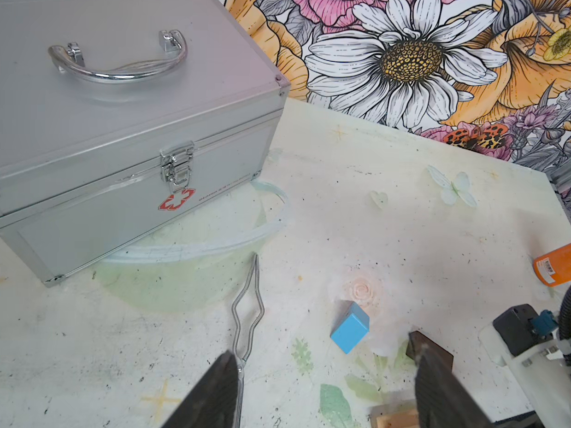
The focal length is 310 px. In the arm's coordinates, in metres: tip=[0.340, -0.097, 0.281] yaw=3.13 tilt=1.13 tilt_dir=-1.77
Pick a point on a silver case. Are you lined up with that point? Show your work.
Silver case: at (89, 119)
Spot straight below the gripper: (219, 417)
Gap right in the picture: about -0.139 m
Gap up in the picture: about 0.157 m
Picture right, in the arm's axes = (cos(yaw), sin(yaw)) = (cos(3.13), sin(3.13)) = (-1.000, 0.012)
Picture up, in the arm's axes = (-sin(yaw), cos(yaw)) = (-0.012, -1.000)
Move = gap right * picture right + gap up * picture up = -0.139 * (-1.000, 0.012) + 0.157 * (-0.012, -1.000) = (0.137, -0.159) m
Target = tip + move = (0.340, -0.097) + (0.137, -0.159) = (0.477, -0.256) m
Length of the move = sqrt(0.137^2 + (-0.159)^2) = 0.210 m
Lined up (within 0.02 m)? 0.210 >= 0.02, so no
